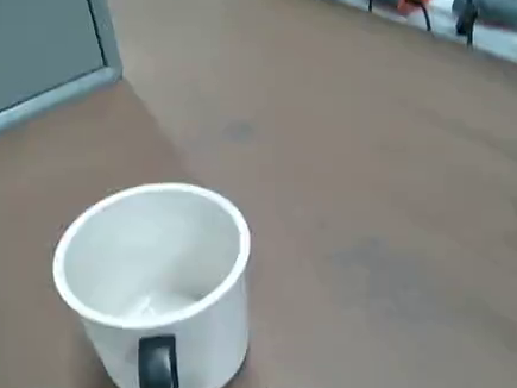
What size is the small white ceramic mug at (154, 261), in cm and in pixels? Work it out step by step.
Real size ≈ 11.8 cm
Edges: (114, 194), (227, 381)
Size in the image = √((227 - 114)² + (381 - 194)²) = 218 px
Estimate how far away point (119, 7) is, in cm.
74.2
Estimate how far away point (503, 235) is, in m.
0.316
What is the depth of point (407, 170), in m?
0.375
